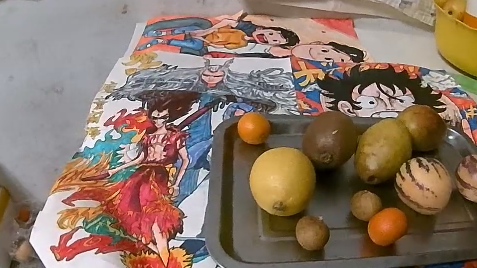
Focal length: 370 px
To slide the kiwi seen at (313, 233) away from the centre of the photo, which side of it should I push, left or right?

left

Which direction, left or right as seen by the camera, moves the striped fruit seen at (423, 185) horizontally farther from the kiwi?

right

For the sentence 'the striped fruit seen at (423, 185) is ___ than the kiwi', which word would give a correct statement, bigger or smaller?

bigger

Suppose a drawer is sized exactly for the kiwi. Could the striped fruit seen at (423, 185) go in it?

no

In pixel coordinates where y counts downward from the top row, which of the kiwi or the striped fruit seen at (423, 185) has the smaller y value?

the striped fruit

